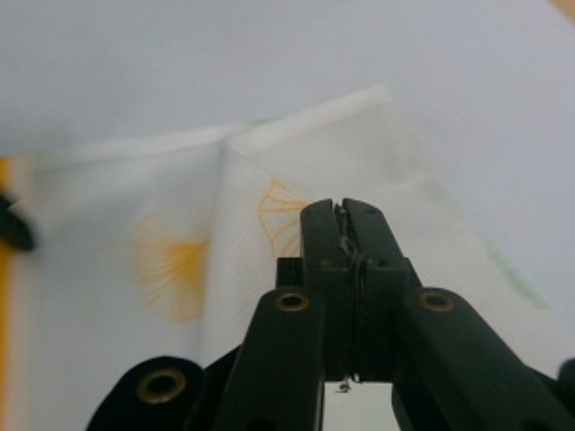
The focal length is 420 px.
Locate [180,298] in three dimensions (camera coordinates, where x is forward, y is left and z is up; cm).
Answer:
(18.3, 4.6, -3.6)

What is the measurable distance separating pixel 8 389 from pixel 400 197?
18.9 centimetres

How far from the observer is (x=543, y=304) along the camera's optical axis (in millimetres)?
187

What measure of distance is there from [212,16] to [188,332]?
20.3cm

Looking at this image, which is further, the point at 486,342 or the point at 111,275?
the point at 111,275

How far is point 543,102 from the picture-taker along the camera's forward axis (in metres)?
0.250

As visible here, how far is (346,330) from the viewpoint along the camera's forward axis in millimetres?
82

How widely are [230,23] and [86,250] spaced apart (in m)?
0.169

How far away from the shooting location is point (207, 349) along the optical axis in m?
0.172

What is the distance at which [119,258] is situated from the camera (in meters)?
0.190

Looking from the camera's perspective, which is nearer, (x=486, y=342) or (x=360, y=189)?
(x=486, y=342)

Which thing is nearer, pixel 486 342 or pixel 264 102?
pixel 486 342

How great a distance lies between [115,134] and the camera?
0.737ft

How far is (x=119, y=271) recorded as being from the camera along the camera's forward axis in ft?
0.614

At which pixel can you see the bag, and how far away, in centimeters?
(176,260), 19.1 centimeters

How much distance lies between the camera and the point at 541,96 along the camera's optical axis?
253mm

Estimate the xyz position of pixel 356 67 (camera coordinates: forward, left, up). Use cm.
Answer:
(25.5, -4.3, 9.2)

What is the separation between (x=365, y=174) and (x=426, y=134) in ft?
0.156
